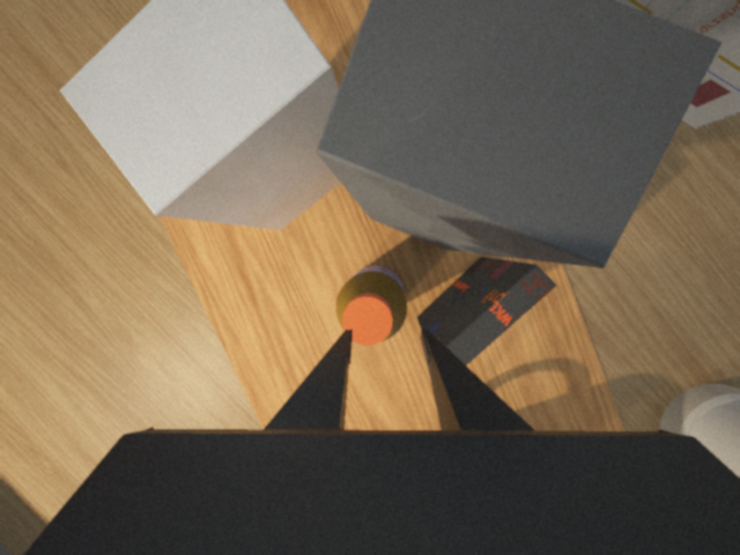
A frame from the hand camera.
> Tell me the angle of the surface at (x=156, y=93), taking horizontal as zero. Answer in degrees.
approx. 0°
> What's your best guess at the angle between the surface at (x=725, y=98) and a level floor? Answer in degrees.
approx. 90°
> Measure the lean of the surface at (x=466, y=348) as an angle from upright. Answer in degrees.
approx. 90°
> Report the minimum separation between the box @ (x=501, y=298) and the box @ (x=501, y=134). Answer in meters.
approx. 0.027 m
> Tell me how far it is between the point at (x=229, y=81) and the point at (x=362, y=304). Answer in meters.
approx. 0.125 m
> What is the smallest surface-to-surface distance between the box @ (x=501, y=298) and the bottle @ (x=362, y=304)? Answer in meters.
approx. 0.022 m
